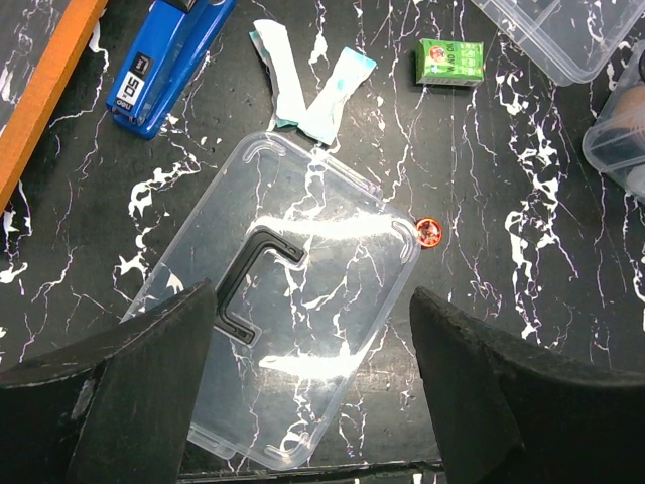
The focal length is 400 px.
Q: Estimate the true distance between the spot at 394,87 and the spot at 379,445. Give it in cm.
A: 30.3 cm.
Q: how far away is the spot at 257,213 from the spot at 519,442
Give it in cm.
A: 26.6 cm.
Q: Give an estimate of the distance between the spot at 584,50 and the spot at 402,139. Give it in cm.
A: 22.3 cm.
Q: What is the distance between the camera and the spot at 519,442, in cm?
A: 6.9 cm.
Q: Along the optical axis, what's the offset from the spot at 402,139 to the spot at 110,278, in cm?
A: -5.4 cm.
